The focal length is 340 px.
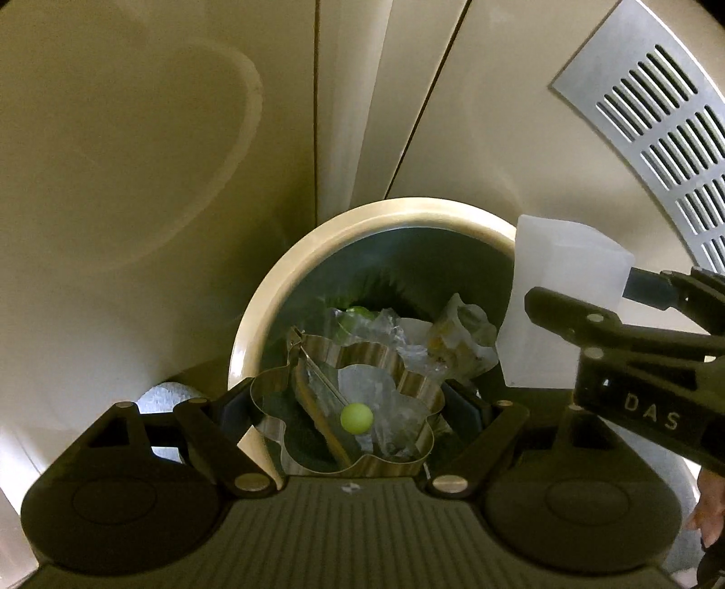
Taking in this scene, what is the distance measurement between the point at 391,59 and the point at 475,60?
2.70 inches

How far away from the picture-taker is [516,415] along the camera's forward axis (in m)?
0.087

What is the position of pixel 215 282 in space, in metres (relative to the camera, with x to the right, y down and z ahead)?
(-0.103, -0.016, 0.239)

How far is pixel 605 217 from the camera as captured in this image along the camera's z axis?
0.185 m

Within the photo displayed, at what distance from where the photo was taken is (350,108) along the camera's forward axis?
222 millimetres

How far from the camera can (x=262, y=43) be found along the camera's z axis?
10.5cm

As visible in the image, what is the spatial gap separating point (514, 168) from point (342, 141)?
141 mm

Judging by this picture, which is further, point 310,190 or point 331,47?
point 310,190

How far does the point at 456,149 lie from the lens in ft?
0.803

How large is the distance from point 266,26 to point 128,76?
0.203 feet

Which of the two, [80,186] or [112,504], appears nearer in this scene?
[112,504]

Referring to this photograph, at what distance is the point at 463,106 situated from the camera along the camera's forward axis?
201mm

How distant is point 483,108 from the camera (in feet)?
0.624

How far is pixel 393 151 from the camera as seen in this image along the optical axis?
0.297 metres

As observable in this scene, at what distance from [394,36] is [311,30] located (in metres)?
0.094

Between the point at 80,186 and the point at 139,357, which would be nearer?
the point at 80,186

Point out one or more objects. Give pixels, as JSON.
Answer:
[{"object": "flower-shaped metal cookie cutter", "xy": [408, 390]}, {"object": "green ball", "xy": [357, 417]}]

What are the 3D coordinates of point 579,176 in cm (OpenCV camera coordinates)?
(15.2, -8.5, 17.7)
